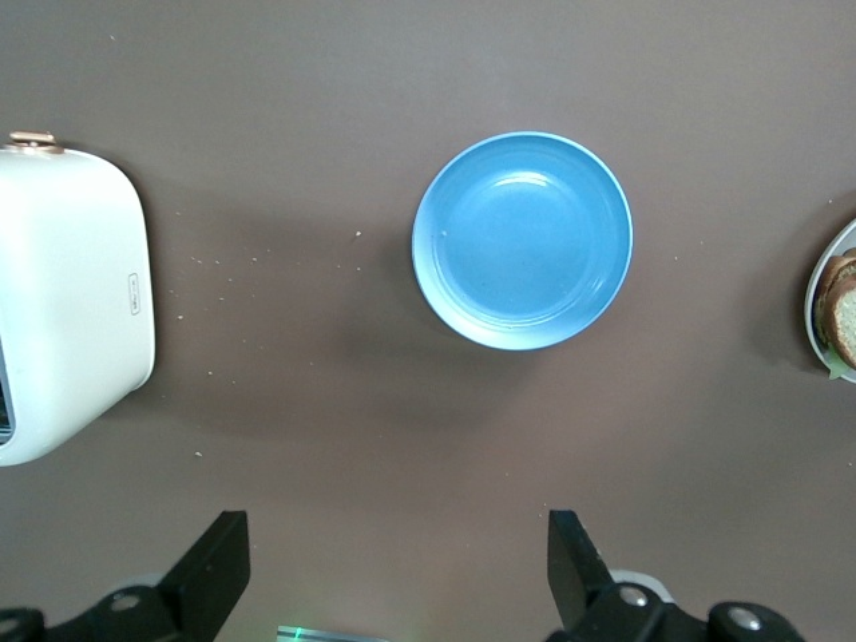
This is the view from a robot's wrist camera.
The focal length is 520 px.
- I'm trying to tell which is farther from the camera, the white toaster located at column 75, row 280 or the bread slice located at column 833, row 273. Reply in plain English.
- Between the white toaster located at column 75, row 280 and the bread slice located at column 833, row 273, the greater distance from the camera belongs to the bread slice.
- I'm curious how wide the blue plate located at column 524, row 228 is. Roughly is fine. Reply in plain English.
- The blue plate located at column 524, row 228 measures 196 mm across.
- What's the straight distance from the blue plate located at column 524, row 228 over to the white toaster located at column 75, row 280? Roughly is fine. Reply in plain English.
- From the blue plate located at column 524, row 228 to the white toaster located at column 75, row 280 it is 367 mm.
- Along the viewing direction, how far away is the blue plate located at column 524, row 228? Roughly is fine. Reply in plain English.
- From where the picture was taken, the blue plate located at column 524, row 228 is about 477 mm away.
